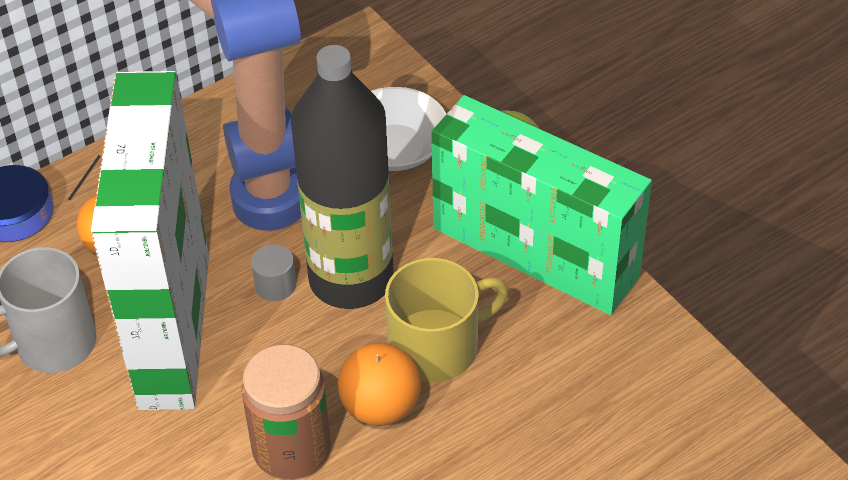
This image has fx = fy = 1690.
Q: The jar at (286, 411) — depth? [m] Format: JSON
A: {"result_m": 1.50}
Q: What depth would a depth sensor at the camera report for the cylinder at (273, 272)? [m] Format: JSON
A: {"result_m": 1.69}
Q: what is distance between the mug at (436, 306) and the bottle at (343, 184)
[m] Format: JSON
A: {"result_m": 0.20}
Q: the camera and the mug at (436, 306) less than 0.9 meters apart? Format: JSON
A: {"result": false}
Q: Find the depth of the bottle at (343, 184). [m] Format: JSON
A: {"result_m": 1.57}
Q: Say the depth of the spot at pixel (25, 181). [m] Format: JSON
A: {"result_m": 1.79}
